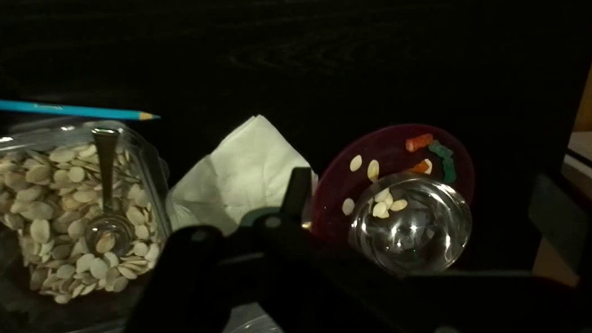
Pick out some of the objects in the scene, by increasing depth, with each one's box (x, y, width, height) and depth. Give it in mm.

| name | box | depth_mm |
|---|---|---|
| pumpkin seed | [49, 148, 26, 15] | 318 |
| pumpkin seed | [68, 166, 18, 17] | 324 |
| pumpkin seed | [31, 219, 20, 25] | 327 |
| pumpkin seed | [126, 207, 19, 19] | 343 |
| metal spoon | [85, 128, 49, 128] | 347 |
| pumpkin seed | [96, 232, 20, 22] | 350 |
| pumpkin seed | [135, 225, 14, 14] | 354 |
| pumpkin seed | [90, 258, 19, 21] | 357 |
| white napkin | [167, 115, 142, 121] | 376 |
| dark red plate | [311, 124, 163, 118] | 412 |
| red gummy candy | [405, 134, 29, 18] | 416 |
| pumpkin seed | [367, 159, 12, 23] | 419 |
| green gummy candy | [428, 140, 25, 19] | 426 |
| green gummy candy | [442, 159, 15, 25] | 452 |

